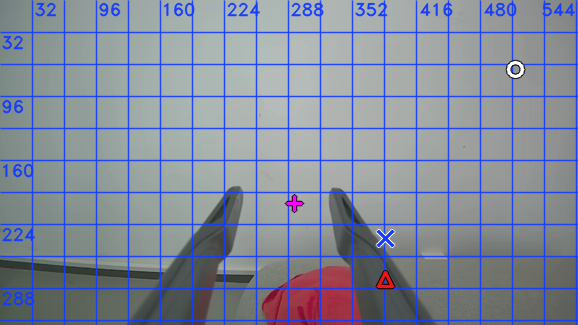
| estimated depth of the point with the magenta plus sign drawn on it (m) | 0.63 |
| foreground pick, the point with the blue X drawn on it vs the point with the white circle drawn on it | point with the white circle drawn on it |
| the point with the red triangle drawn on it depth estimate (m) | 0.06 |
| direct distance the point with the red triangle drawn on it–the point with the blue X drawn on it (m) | 0.67 |
